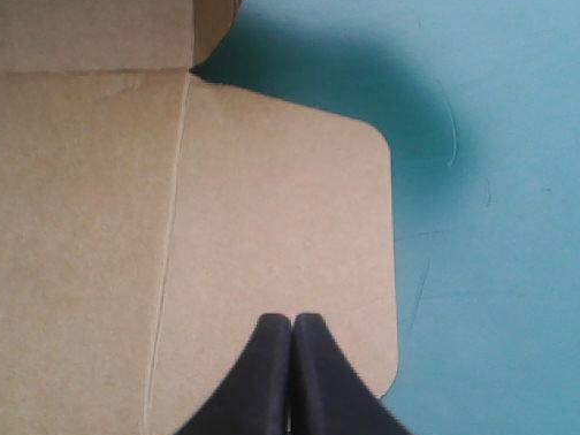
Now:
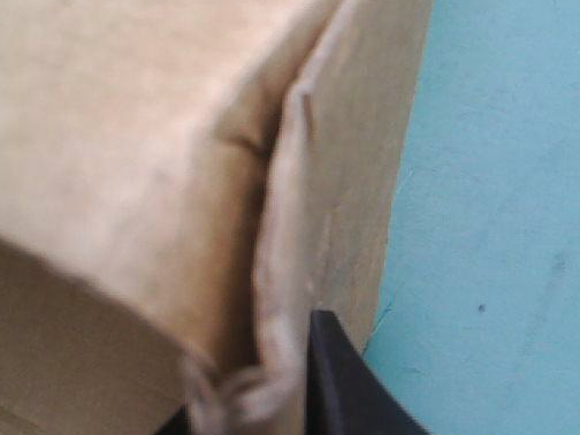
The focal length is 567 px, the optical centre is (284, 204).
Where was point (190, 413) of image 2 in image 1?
on the gripper
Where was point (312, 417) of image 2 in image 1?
on the gripper
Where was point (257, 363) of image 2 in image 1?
on the gripper
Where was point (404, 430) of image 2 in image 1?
on the gripper
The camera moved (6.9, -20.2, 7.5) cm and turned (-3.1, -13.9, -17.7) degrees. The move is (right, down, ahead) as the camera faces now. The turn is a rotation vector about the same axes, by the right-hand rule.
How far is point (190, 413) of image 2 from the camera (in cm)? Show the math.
In image 1: it moves with the camera, so can't triangulate
Depth ≈ 8.0 cm
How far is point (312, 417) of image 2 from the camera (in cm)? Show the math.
In image 1: it moves with the camera, so can't triangulate
Depth ≈ 9.4 cm
